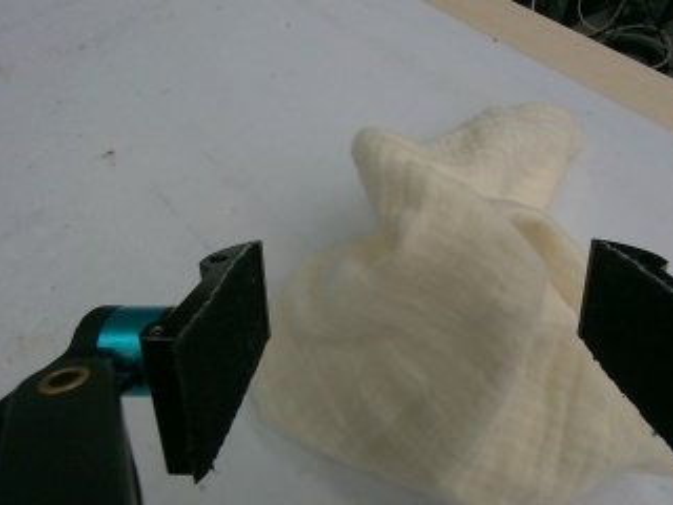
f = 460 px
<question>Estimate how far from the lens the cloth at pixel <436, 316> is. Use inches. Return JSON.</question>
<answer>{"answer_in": 5.2}</answer>
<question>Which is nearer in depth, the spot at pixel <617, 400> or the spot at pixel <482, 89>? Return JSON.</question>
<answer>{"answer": "spot at pixel <617, 400>"}</answer>
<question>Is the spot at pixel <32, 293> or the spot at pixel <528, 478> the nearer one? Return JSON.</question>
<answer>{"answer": "spot at pixel <528, 478>"}</answer>
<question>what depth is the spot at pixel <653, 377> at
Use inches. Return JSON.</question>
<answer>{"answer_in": 3.0}</answer>
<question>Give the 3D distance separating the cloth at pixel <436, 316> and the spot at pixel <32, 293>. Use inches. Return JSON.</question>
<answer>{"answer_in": 7.8}</answer>
